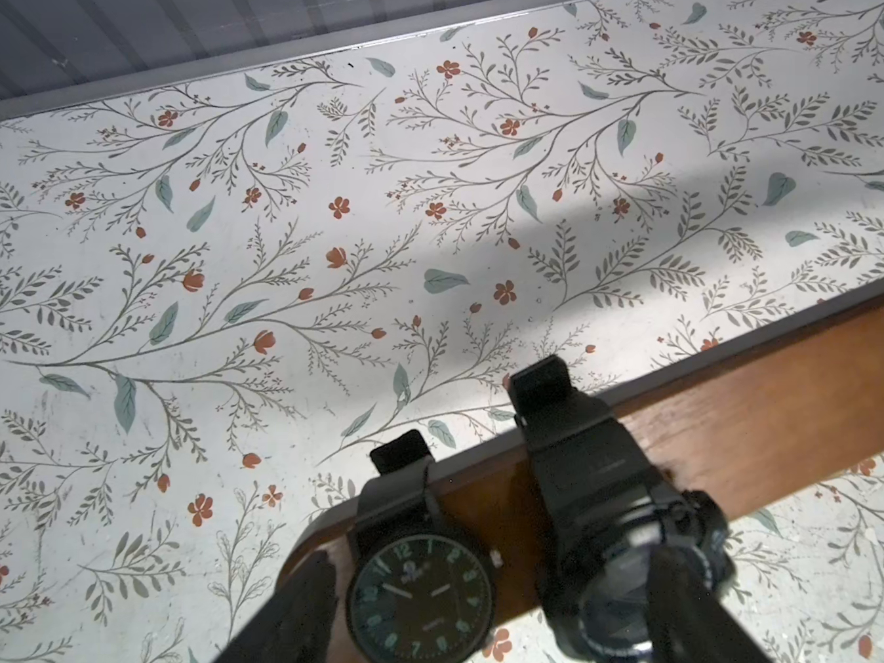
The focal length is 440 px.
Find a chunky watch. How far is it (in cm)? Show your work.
Position in the image: (620, 511)
Edges: (550, 519), (707, 496)
Apparent span = sqrt((707 - 550)**2 + (519 - 496)**2) = 159 px
True span ~ 4.3 cm
Depth = focal length * true span / apparent span = 440 * 4.3 / 159 = 11.9 cm
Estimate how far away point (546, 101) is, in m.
0.35
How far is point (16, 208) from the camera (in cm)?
34.4
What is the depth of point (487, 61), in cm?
36.8
